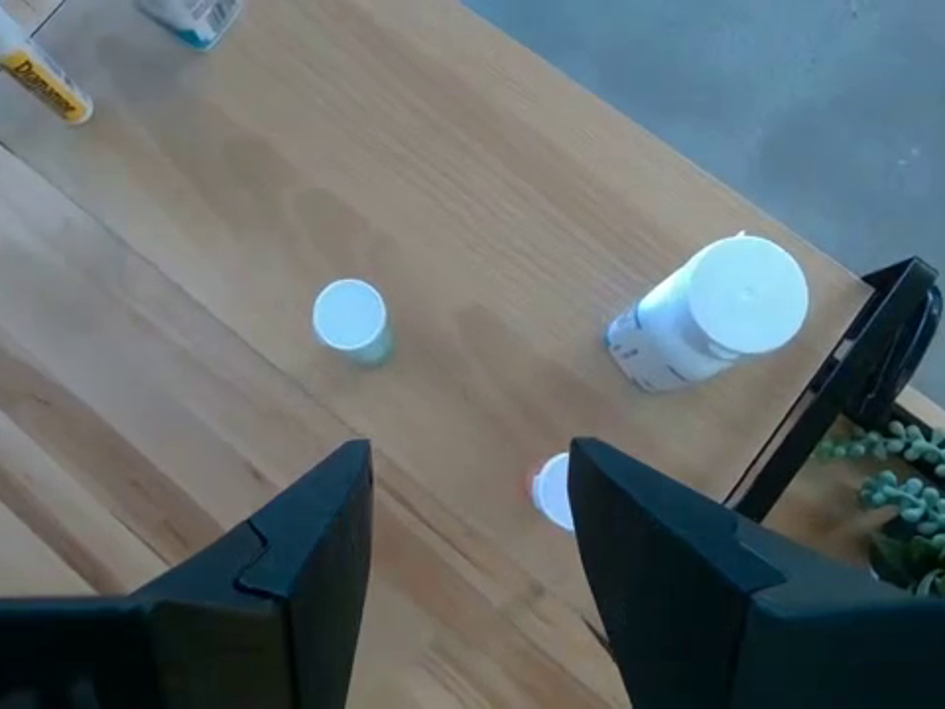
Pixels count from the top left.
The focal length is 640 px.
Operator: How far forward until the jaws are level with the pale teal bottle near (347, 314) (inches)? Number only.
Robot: 4.9
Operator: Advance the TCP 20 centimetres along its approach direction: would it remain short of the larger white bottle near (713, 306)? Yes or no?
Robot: no
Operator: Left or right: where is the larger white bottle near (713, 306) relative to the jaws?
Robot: right
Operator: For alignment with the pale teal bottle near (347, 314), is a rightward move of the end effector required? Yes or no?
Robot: no
